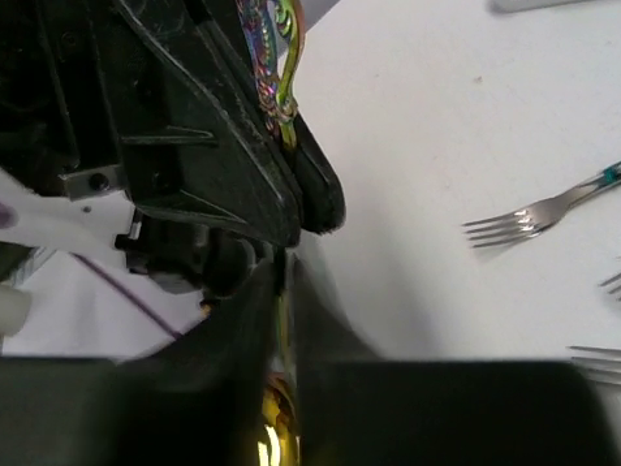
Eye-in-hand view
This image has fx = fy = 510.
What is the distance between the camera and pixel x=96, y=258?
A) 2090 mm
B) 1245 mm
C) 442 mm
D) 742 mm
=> C) 442 mm
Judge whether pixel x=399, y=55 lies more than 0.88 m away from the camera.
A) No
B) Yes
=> A) No
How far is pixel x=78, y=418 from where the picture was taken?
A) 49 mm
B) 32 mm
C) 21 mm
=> B) 32 mm
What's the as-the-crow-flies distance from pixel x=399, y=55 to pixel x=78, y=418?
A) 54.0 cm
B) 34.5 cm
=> A) 54.0 cm
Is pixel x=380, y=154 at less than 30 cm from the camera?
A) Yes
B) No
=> B) No
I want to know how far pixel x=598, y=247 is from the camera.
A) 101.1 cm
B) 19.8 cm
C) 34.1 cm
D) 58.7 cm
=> C) 34.1 cm
